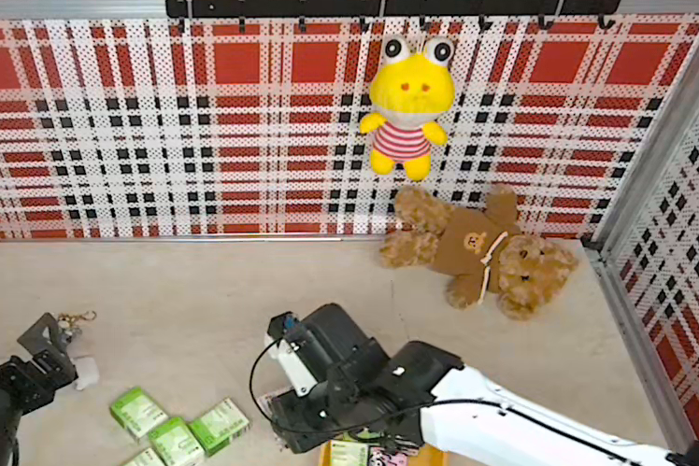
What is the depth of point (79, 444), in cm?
98.3
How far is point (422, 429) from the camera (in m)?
0.583
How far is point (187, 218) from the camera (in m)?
1.266
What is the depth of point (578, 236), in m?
1.263
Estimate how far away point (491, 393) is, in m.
0.560
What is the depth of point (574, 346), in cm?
109.6
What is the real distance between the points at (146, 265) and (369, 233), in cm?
42.0
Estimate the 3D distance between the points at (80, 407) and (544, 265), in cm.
75.3
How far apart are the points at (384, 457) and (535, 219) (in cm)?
58.9
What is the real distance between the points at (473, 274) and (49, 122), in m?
0.727
